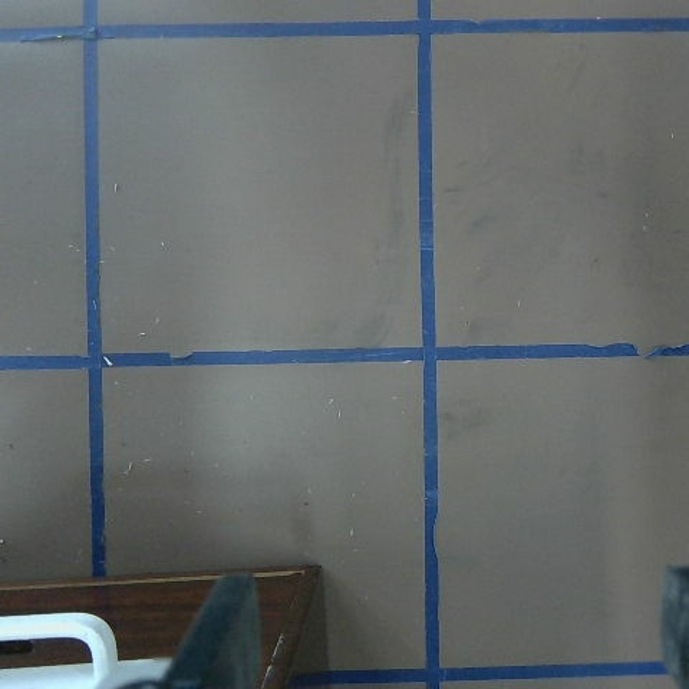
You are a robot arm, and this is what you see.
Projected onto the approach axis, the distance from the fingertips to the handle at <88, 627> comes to 7 inches.
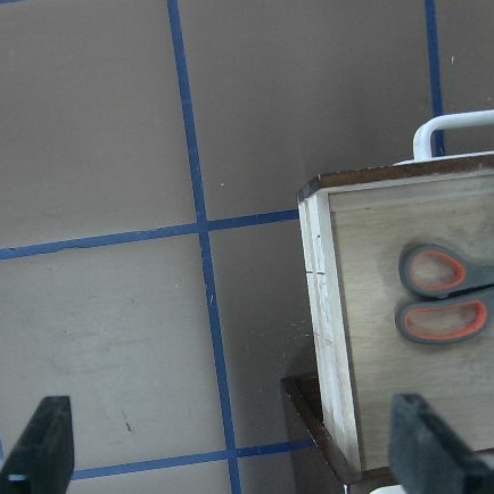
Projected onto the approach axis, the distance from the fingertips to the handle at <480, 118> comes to 10 inches.
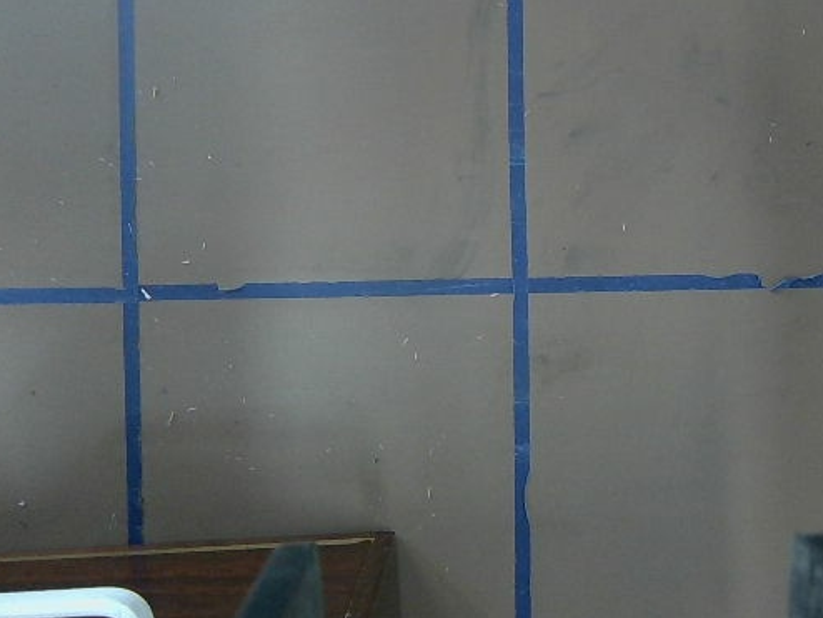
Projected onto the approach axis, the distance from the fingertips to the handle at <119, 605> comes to 7 inches.
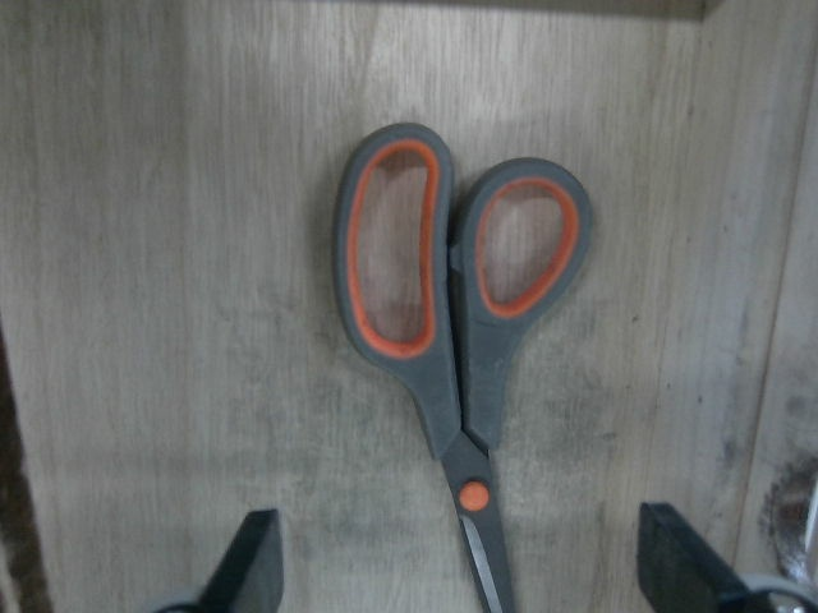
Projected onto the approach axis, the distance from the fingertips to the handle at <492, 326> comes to 1 inch.
